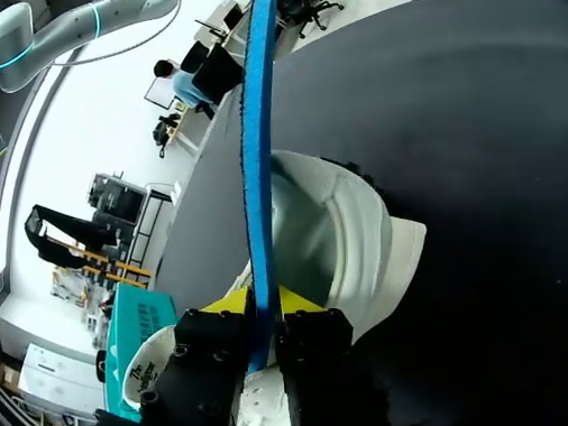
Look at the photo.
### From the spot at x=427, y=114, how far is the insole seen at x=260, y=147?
7.3 inches

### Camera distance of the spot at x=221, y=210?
17.5 inches

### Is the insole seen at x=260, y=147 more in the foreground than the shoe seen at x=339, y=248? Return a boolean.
True

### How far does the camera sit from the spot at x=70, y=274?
82.9 inches

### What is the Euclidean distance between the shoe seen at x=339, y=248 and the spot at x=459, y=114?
6.3 inches

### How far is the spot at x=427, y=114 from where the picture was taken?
6.9 inches

